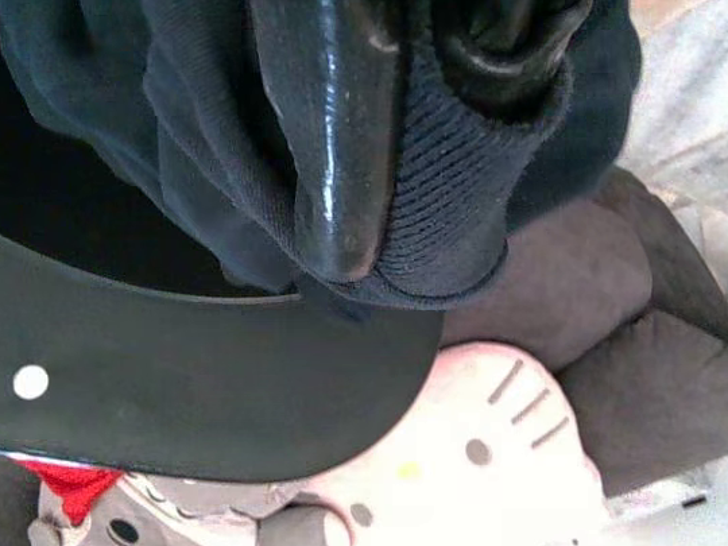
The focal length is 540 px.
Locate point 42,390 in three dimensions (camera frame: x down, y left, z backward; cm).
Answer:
(7.0, 19.2, -31.4)

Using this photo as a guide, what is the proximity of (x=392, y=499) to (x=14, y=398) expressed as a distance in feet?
1.564

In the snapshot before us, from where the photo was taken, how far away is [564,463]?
653mm

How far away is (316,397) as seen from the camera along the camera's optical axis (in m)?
0.346

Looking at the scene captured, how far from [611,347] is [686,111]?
1.550 feet

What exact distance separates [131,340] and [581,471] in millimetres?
583

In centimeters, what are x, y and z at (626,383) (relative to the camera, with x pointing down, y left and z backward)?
(14.4, -34.1, -67.5)

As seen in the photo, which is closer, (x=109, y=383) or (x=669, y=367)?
(x=109, y=383)

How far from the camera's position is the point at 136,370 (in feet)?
1.059

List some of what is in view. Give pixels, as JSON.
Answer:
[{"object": "dark knit garment", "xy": [116, 120]}]

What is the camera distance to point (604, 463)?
726mm

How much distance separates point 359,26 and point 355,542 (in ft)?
2.436

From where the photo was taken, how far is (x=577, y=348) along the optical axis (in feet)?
2.334

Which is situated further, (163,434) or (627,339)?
(627,339)

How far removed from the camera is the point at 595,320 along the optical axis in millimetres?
682

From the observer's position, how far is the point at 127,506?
0.663 meters

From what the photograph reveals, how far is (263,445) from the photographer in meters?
0.343
